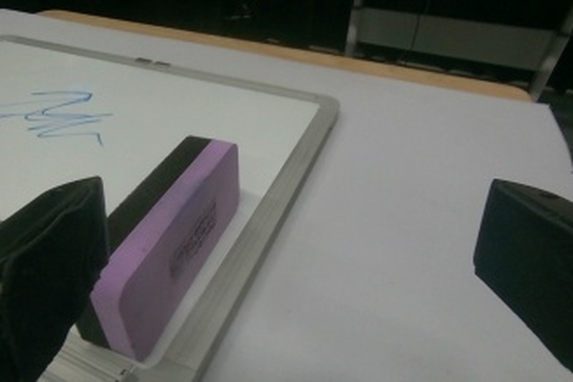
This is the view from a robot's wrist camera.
Query: Which one is more distant from the lens: the blue pen stroke or the eraser at x=169, y=221?
Result: The blue pen stroke, it's more distant.
Query: Longest visible extent of the eraser at x=169, y=221 (centimeters)?
Result: About 11.3 cm, I think.
Query: Roughly how far is the eraser at x=169, y=221 from the blue pen stroke at x=56, y=123 in the actual scene (centimeters)?
Result: About 21.4 cm, straight-line.
